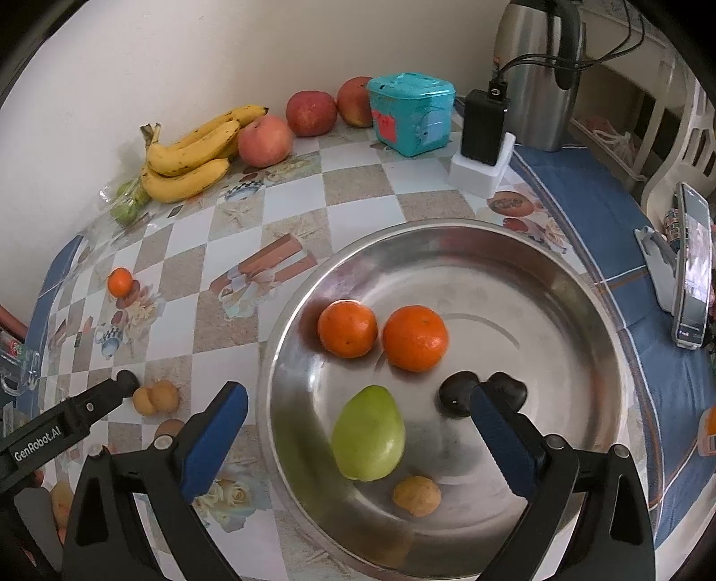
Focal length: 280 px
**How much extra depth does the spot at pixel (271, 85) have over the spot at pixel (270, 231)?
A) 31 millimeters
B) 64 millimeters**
B

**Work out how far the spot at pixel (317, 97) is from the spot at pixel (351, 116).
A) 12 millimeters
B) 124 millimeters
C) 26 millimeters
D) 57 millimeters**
D

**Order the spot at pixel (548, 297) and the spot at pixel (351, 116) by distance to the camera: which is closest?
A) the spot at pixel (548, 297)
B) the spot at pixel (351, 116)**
A

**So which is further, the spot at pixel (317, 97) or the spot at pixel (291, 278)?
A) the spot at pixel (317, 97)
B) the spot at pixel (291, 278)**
A

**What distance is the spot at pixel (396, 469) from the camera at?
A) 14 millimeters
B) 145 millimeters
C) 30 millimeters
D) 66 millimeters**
B

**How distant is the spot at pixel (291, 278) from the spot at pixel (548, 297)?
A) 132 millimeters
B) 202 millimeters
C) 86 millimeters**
B

